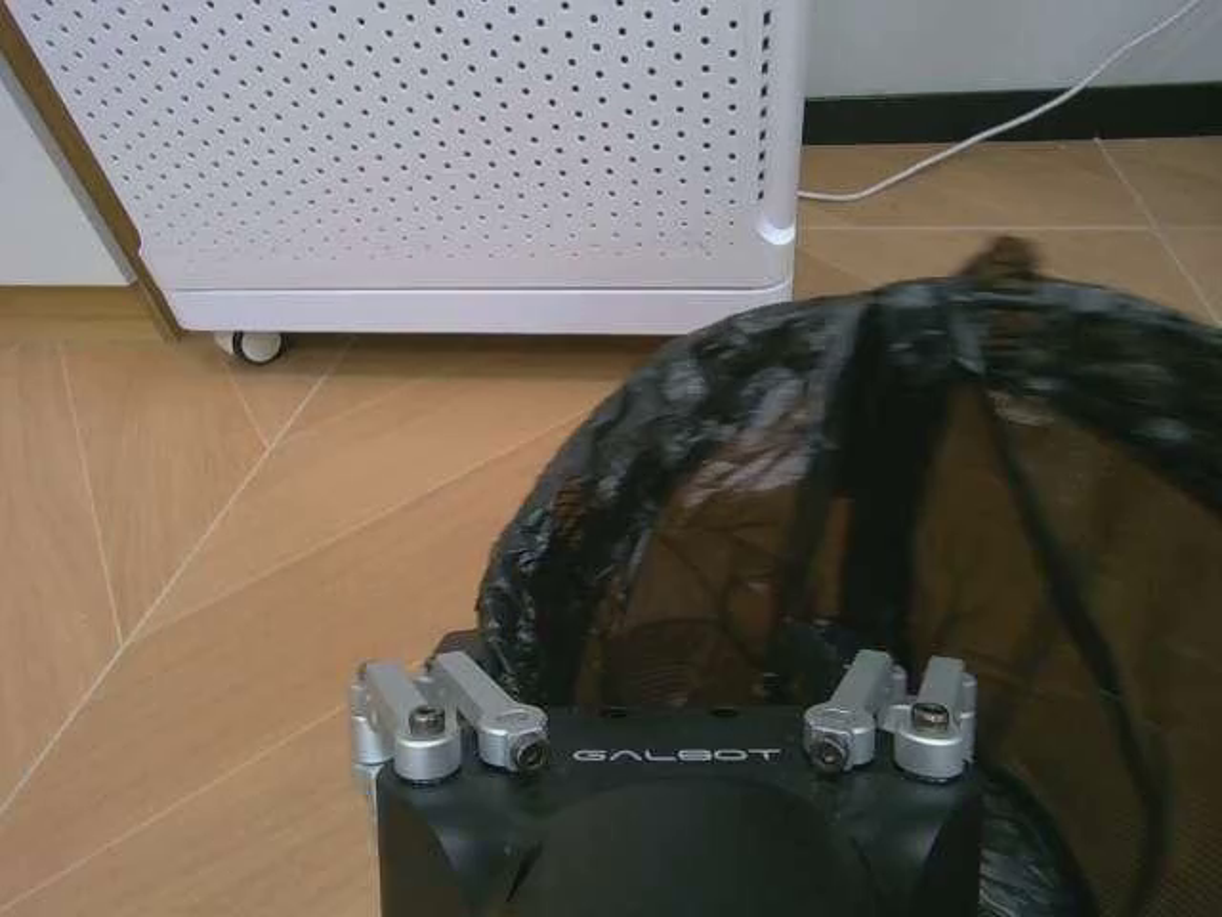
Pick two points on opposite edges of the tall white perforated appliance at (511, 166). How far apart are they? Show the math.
Physical size: about 57.2 cm
Endpoints: (102, 166), (797, 166)
Size in pixels = 797 - 102 = 695 px
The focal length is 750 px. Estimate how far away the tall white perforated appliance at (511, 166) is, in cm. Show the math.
Depth = focal length * physical size / size in pixels = 750 * 57.2 / 695 = 61.7 cm
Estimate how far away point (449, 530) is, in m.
0.565
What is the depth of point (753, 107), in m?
0.502
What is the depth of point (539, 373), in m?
0.688
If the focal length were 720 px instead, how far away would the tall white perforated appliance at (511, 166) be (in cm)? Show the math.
Depth = focal length * physical size / size in pixels = 720 * 57.2 / 695 = 59.3 cm
